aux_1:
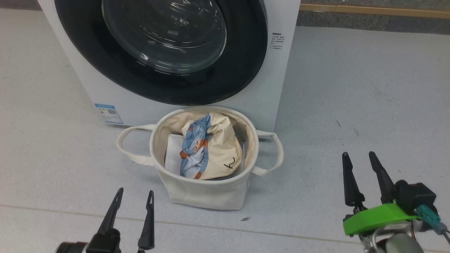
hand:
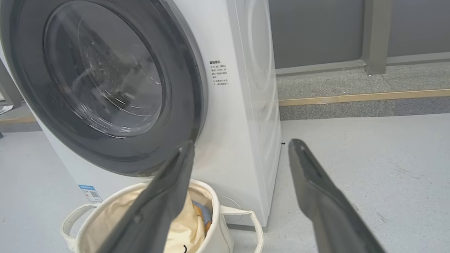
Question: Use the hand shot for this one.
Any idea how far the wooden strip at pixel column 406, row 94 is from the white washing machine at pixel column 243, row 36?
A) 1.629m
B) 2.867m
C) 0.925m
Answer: C

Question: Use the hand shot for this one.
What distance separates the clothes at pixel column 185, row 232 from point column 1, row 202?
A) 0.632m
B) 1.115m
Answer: B

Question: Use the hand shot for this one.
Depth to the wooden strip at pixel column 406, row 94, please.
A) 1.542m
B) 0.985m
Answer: B

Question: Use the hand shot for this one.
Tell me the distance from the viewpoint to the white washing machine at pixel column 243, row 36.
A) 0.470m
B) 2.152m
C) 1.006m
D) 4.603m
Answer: A

